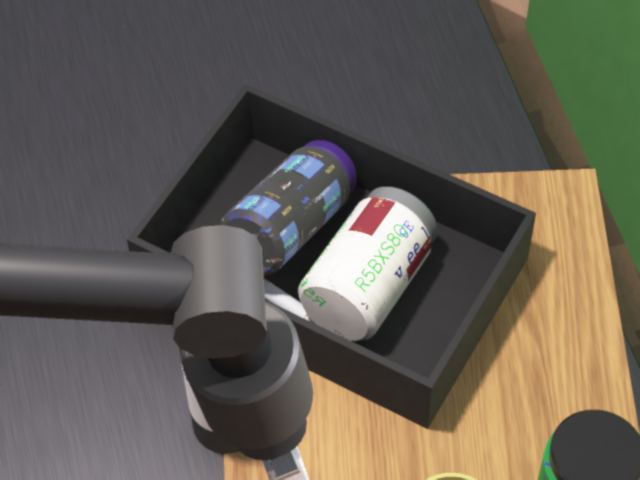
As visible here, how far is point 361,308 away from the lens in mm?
1343

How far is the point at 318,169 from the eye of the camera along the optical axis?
1.42 metres

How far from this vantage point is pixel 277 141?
4.969 ft

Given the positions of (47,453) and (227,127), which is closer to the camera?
(47,453)

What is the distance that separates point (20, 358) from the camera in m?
1.41

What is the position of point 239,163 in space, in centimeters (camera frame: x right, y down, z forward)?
(-7.7, -7.3, 151.7)

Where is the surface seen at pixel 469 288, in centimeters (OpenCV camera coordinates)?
(13.6, 4.4, 143.7)

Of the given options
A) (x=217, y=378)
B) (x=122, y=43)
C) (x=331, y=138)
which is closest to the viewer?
(x=217, y=378)

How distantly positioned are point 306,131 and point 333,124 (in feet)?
0.11

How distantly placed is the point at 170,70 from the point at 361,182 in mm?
240

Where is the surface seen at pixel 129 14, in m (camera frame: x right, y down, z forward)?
(-0.196, -0.232, 1.627)

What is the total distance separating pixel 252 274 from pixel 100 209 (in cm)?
62.5

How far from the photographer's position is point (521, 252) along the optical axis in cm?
141.2

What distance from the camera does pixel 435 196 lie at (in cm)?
144.6

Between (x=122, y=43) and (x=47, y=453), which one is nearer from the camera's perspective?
(x=47, y=453)

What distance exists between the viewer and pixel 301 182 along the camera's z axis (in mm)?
1402

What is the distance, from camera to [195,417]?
1.32 m

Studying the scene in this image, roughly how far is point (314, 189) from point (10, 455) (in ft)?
1.15

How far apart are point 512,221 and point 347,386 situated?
209mm

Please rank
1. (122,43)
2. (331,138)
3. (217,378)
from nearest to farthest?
1. (217,378)
2. (331,138)
3. (122,43)

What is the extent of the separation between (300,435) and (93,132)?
0.60 m

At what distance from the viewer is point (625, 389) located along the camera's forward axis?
4.533 feet
